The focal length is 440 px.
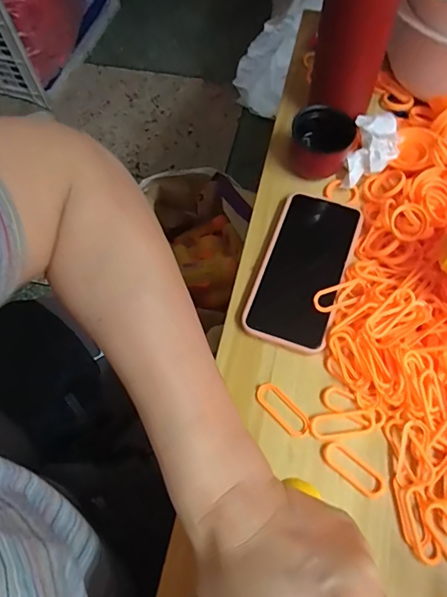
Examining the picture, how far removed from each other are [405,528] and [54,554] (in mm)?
254

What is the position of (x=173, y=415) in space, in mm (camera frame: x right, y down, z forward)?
(-26, 61, 226)

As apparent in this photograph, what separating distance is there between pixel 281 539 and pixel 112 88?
5.588ft

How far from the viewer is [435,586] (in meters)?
0.327

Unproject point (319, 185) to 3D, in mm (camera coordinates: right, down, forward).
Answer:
(104, -122, 470)

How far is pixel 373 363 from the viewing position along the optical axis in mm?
376

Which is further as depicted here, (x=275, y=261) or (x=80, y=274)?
(x=275, y=261)

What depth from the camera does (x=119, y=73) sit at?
1.612 m

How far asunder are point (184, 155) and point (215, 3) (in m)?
0.646

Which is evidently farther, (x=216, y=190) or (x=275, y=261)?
(x=216, y=190)

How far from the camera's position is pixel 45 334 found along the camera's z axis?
650 mm

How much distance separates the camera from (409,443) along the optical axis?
36.2 cm

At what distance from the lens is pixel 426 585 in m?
0.329

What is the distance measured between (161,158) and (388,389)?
4.130 feet

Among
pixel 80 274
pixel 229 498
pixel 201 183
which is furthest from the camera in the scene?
pixel 201 183

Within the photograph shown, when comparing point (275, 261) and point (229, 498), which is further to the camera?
point (275, 261)

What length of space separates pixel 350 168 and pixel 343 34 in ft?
0.410

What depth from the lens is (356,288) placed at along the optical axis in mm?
411

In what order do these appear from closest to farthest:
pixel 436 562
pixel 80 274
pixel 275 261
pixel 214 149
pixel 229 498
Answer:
1. pixel 229 498
2. pixel 80 274
3. pixel 436 562
4. pixel 275 261
5. pixel 214 149

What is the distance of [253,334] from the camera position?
1.314ft

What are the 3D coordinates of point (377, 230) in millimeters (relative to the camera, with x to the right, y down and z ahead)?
(154, -68, 435)

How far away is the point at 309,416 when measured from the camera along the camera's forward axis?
37.3 centimetres

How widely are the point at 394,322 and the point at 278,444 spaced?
0.146 m
